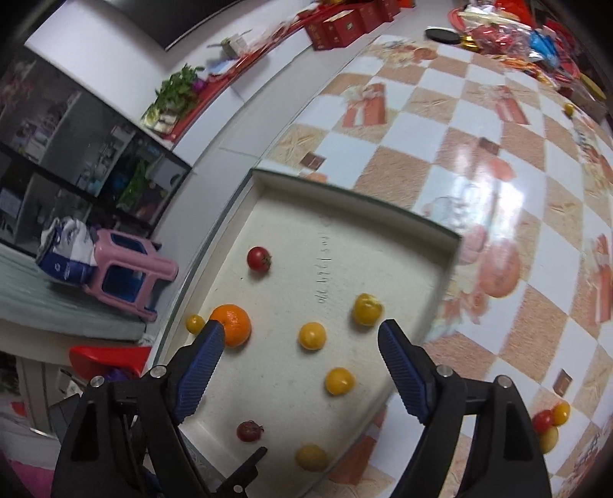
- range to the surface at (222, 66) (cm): 116
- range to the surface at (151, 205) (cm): 121
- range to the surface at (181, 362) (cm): 7
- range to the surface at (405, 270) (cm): 17
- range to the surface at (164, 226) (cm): 131
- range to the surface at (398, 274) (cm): 18
